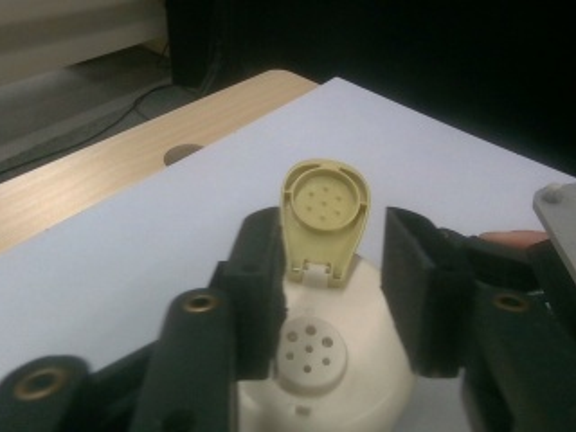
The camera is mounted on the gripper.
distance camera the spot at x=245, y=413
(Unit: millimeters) The spot at x=245, y=413 lies at roughly 111 mm from the camera.
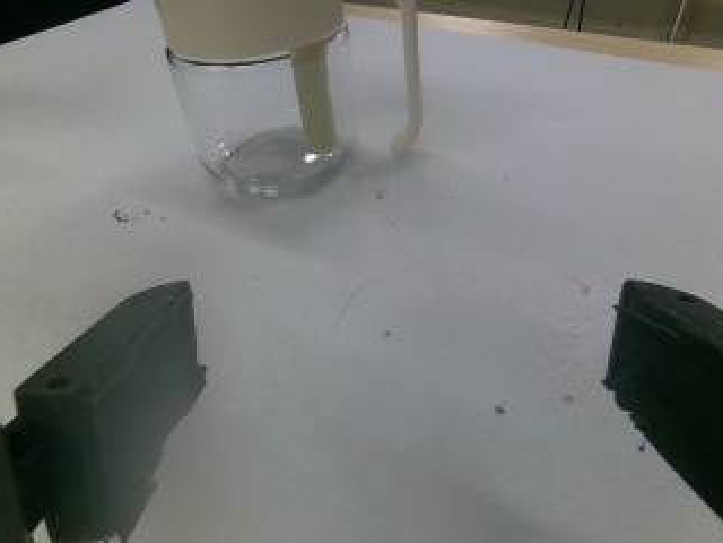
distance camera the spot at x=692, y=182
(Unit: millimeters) The spot at x=692, y=182 lies at roughly 231 mm from the camera.
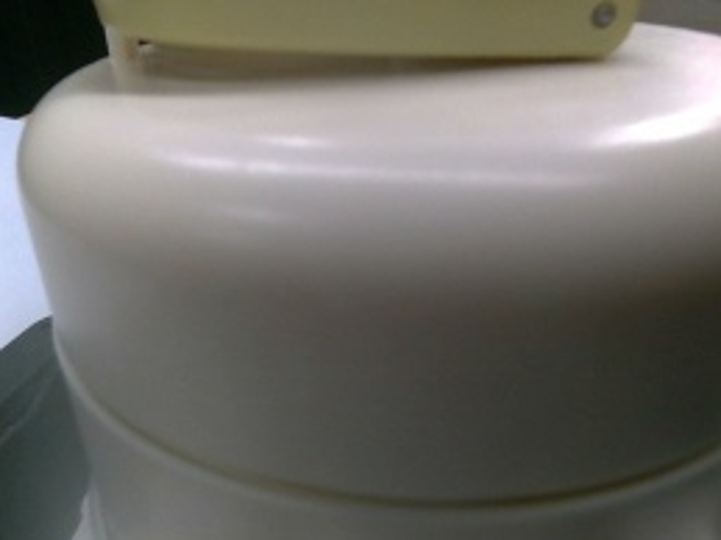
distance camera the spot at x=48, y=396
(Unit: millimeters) The spot at x=48, y=396 lies at roughly 67 mm from the camera.
